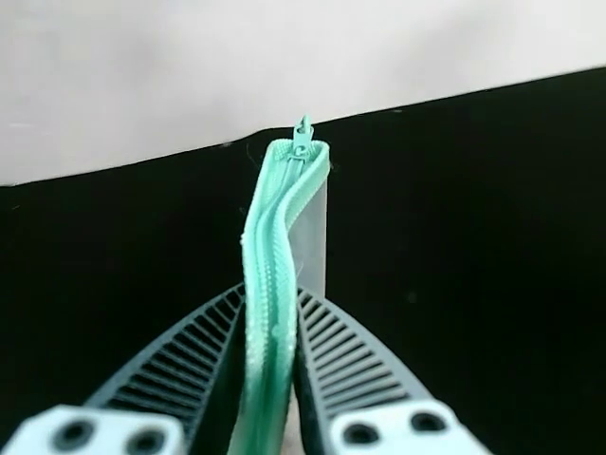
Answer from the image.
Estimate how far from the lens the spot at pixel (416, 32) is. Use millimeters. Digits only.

364

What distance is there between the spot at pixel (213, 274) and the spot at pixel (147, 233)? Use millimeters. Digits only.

70

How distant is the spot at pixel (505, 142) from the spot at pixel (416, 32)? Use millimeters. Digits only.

122

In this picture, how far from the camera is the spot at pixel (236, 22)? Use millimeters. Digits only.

347

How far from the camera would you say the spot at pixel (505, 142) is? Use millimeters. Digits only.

320

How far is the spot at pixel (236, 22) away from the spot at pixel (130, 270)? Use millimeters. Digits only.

215

